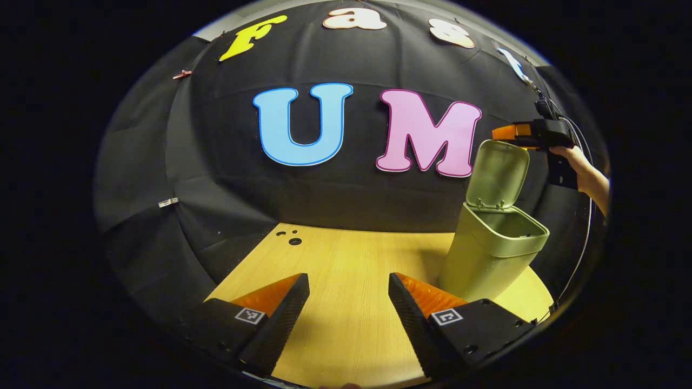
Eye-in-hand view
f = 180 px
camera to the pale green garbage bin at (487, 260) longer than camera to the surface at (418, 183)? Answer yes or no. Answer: No.
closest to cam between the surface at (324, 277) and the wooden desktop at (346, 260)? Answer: surface at (324, 277)
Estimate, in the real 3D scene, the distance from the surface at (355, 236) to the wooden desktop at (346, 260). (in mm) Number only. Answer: 156
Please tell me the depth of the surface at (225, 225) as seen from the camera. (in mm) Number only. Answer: 638
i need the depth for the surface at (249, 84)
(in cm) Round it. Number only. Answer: 39
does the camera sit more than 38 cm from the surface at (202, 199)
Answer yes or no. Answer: Yes.
